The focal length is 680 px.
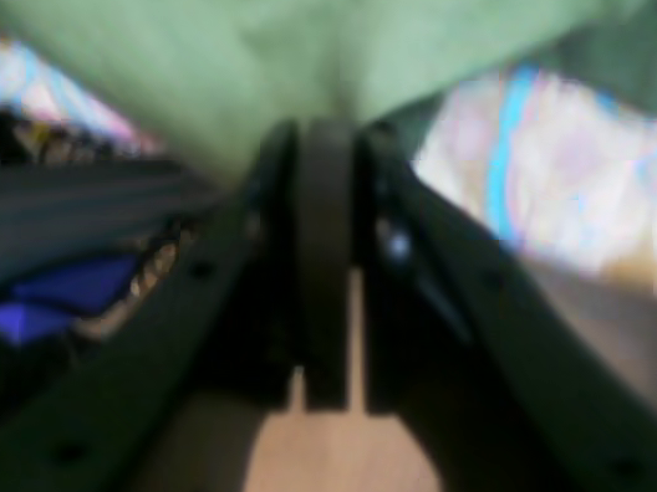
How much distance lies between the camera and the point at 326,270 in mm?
97

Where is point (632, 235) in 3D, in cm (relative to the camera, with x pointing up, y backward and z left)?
(0.3, -17.4, -7.8)

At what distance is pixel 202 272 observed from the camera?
0.09 metres

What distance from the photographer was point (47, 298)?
0.48 m

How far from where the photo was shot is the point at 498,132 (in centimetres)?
17.9

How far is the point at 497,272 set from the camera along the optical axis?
8.2 centimetres

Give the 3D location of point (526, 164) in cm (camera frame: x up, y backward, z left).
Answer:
(2.2, -17.8, -5.3)

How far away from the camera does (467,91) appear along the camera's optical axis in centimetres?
17.9

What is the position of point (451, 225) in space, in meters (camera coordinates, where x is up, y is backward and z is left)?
(0.003, -0.090, -0.016)

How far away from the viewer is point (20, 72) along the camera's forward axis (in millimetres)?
223

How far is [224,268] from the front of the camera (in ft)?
0.28

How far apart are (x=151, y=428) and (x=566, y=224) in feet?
0.46

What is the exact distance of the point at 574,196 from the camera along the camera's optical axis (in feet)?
0.58
